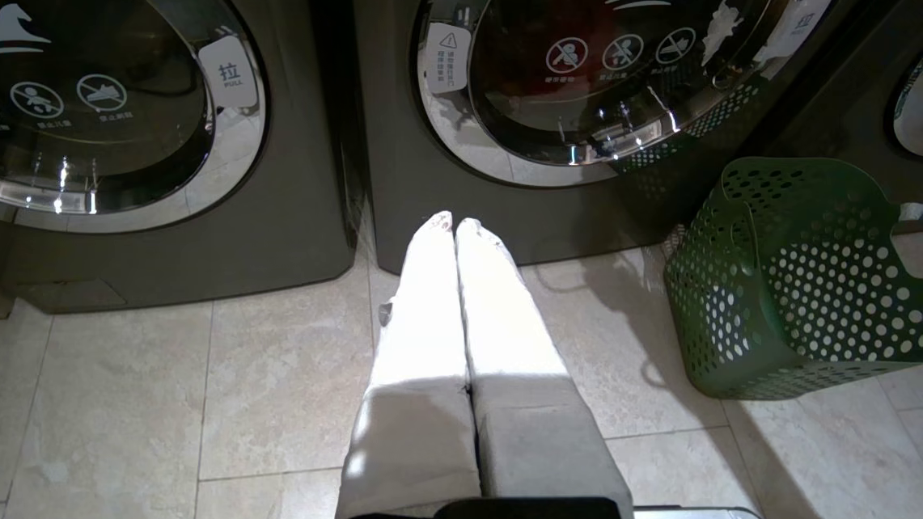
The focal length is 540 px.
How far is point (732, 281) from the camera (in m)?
0.848
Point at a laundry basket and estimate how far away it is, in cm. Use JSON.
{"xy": [795, 296], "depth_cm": 103.0}
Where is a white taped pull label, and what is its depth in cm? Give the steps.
Position in the image: (223, 56)
Opposite edges: (217, 40), (240, 107)
Apparent span = √((240 - 217)² + (107 - 40)²) = 71 px
True span ≈ 8.8 cm
Distance from the camera = focal length · true span / apparent span = 540 · 8.8 / 71 = 66.9 cm
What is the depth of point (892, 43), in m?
0.720
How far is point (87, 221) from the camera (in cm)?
82.5
